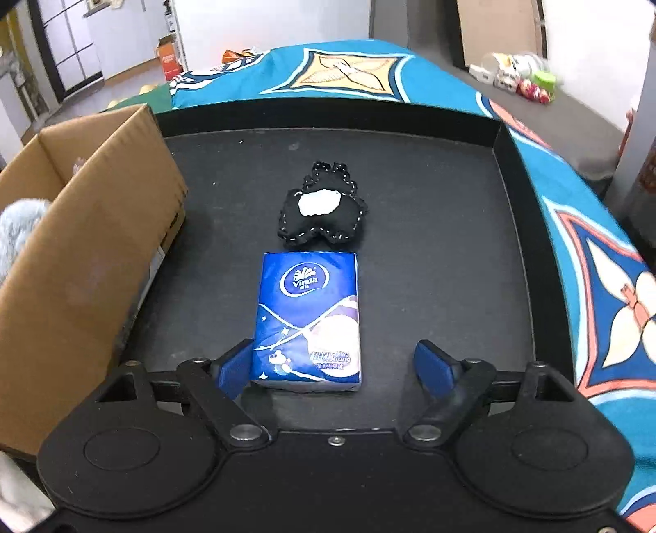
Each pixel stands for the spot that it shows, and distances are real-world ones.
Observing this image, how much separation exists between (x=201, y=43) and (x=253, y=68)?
3.388 feet

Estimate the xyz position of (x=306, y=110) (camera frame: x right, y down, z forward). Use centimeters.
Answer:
(-2.7, -14.5, 25.1)

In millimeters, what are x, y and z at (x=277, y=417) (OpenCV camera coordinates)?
(-28, 71, 133)

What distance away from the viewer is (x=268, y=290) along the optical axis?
13.9 cm

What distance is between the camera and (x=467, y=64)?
463mm

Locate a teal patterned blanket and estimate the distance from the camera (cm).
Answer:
[410,78], 33.6 cm

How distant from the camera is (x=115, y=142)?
0.115 meters

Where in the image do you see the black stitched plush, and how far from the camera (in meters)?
(322, 213), 0.179 meters

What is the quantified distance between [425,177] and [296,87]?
225 mm

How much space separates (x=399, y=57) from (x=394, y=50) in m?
0.044

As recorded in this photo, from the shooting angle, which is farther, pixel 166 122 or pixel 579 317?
pixel 166 122

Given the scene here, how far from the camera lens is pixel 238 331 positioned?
0.158m

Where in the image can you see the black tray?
(513, 254)

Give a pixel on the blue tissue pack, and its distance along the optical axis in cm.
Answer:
(309, 315), 12.9 cm

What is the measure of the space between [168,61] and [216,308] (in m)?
1.993

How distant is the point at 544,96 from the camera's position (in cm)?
41.4

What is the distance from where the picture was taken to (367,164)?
230 millimetres

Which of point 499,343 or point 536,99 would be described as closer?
point 499,343

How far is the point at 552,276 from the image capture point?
0.144 meters

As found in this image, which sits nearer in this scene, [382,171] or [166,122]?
[382,171]

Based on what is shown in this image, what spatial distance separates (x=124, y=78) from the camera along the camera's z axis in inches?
63.38
